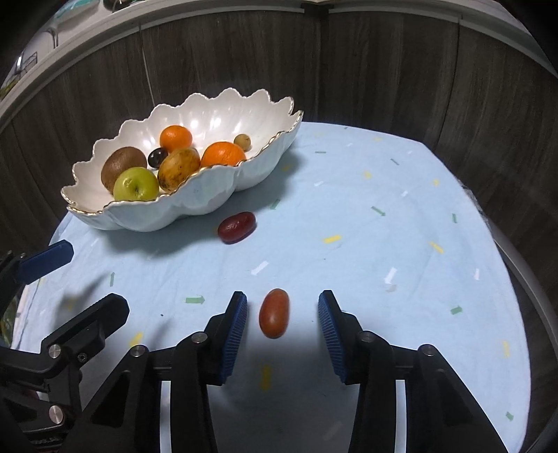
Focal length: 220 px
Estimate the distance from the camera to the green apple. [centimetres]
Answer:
15.7
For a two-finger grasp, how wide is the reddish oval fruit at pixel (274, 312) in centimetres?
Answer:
1.7
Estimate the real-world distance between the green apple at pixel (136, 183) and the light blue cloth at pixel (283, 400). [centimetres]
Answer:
20.2
